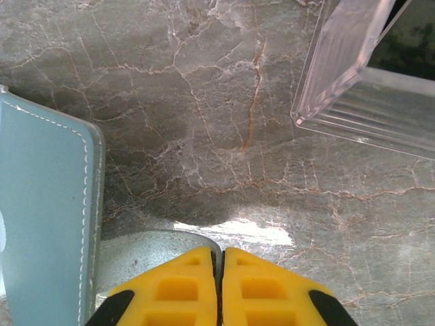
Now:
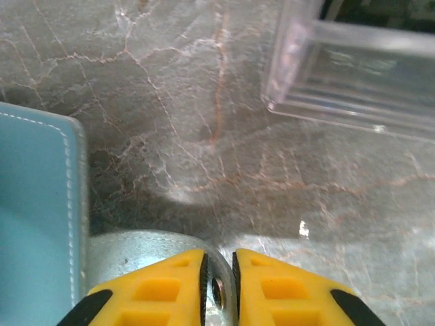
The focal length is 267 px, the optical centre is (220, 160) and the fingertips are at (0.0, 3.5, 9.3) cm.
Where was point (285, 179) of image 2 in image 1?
[304, 185]
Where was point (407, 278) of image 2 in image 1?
[402, 276]
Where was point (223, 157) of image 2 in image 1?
[252, 164]
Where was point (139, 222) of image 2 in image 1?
[167, 219]
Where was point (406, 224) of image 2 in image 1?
[404, 228]
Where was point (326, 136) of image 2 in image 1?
[342, 150]
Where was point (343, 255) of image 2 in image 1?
[349, 254]
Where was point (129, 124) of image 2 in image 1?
[168, 130]
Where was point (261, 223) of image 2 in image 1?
[279, 223]
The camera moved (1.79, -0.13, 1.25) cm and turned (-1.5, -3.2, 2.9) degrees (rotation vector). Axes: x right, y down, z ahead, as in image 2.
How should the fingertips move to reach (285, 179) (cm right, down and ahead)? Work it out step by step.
Match in image 1: (304, 185)
Lens distortion: small
With the camera's turn undone = (304, 185) rotated by (1.5, 3.2, -2.9) degrees = (322, 174)
Shift in x = 322 − 285 = 37 px
Pixels from centre = 322 − 220 = 102 px
Depth = (focal length × move right − pixels from centre × move ahead) ÷ shift = (267 × 1.79 − 102 × 1.25) ÷ 37 = (477.93 − 127.5) ÷ 37 = 350.43 ÷ 37 = 9.5 cm
Right of the camera = (x − centre x) × depth ÷ focal length = (285 − 220) × 9.5 ÷ 267 = 2.3 cm
Down from the camera = (y − centre y) × depth ÷ focal length = (179 − 160) × 9.5 ÷ 267 = 0.7 cm
Offset = (right, down, depth) − fingertips = (2.3, 0.7, 9.5) − (0.0, 3.5, 9.3) = (2.3, -2.8, 0.2) cm
Between the fingers? no
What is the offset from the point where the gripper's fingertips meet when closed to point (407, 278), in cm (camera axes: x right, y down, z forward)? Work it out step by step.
Match in image 1: (402, 276)
Lens distortion: small
With the camera's turn undone = (402, 276) rotated by (1.5, 3.2, -2.9) degrees = (428, 262)
Shift in x = 428 − 407 = 21 px
Pixels from centre = 428 − 220 = 208 px
Depth = (focal length × move right − pixels from centre × move ahead) ÷ shift = (267 × 1.79 − 208 × 1.25) ÷ 21 = (477.93 − 260) ÷ 21 = 217.93 ÷ 21 = 10.4 cm
Right of the camera ≈ 7.4 cm
Down from the camera ≈ 4.7 cm
Offset = (right, down, depth) − fingertips = (7.4, 4.7, 10.4) − (0.0, 3.5, 9.3) = (7.4, 1.2, 1.1) cm
Between the fingers? no
